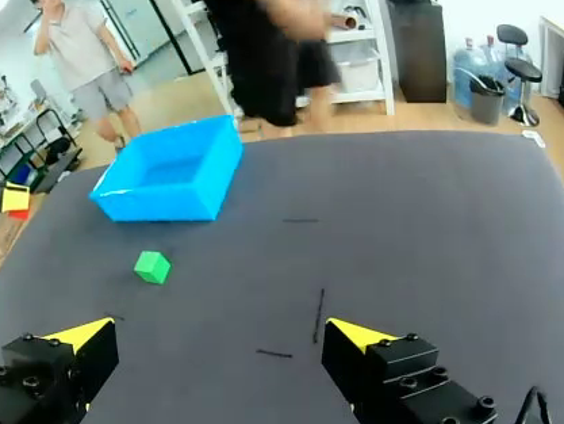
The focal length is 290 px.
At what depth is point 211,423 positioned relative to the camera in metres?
0.21

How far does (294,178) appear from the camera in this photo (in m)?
0.41

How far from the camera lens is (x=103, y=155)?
238.5cm

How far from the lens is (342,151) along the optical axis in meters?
0.43

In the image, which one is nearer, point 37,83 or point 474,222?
point 474,222

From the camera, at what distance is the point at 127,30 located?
9.348 ft

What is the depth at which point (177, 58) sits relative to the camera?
3.20 metres

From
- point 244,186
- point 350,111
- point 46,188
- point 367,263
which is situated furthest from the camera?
point 46,188

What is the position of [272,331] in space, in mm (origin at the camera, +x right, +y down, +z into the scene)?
(-6, 117, 267)

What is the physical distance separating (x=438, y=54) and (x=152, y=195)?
73.40 inches

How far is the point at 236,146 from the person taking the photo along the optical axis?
0.45 meters

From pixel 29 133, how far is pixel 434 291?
4.37 m

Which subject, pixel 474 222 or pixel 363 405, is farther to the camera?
pixel 474 222

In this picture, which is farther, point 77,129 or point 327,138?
point 77,129

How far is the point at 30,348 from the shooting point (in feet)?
0.17

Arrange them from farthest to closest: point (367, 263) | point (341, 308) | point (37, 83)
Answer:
1. point (37, 83)
2. point (367, 263)
3. point (341, 308)

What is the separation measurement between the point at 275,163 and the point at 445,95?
5.872 ft

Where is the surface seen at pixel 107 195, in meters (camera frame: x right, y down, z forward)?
(-0.267, -0.028, 0.384)

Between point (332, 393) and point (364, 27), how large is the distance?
69.86 inches

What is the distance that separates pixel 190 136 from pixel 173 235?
0.19m

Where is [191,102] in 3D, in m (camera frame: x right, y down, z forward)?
(-0.854, -1.095, 2.580)

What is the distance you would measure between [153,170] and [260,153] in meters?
0.23

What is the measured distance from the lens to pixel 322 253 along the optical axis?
1.034ft
